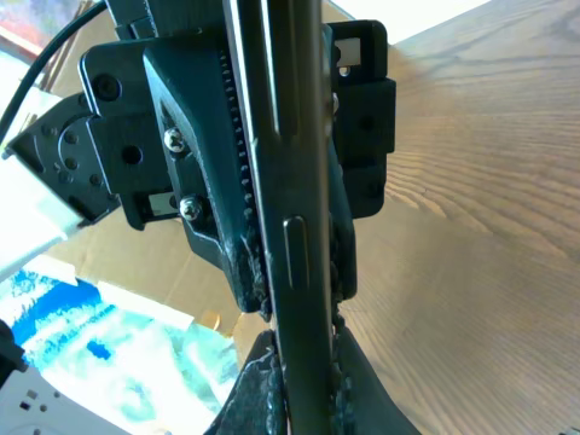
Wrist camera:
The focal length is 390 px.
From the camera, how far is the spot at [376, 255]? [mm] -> 559 millimeters
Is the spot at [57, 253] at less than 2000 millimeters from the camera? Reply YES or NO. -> YES
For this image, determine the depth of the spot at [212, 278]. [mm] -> 955 millimeters
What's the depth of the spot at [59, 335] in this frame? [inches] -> 34.6 inches
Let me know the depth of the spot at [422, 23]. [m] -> 0.762 meters
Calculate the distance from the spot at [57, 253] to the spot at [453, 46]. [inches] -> 34.5 inches
